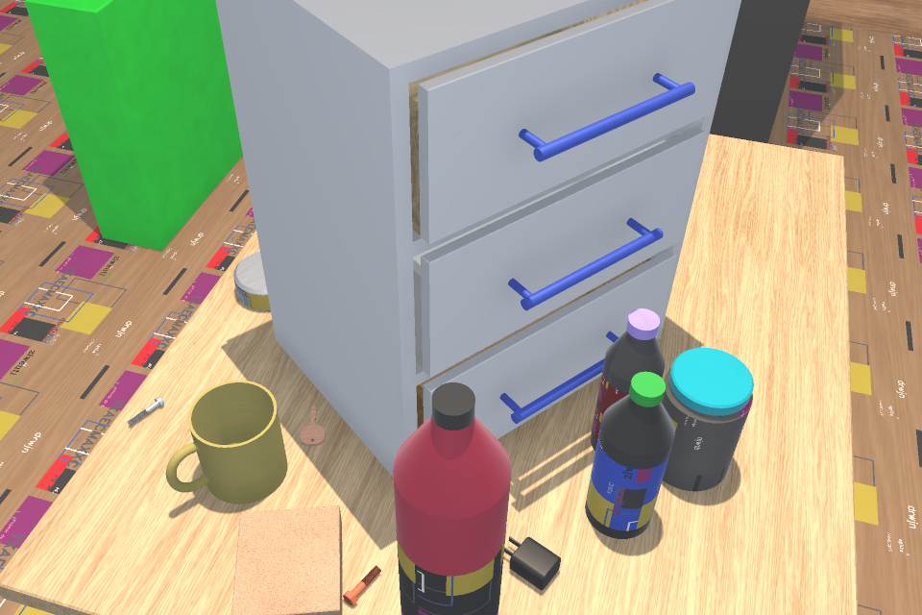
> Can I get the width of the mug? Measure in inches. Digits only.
3.7
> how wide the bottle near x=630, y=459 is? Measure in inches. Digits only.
2.5
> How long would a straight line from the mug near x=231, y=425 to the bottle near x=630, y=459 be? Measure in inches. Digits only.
16.6
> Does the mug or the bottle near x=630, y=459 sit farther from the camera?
mug
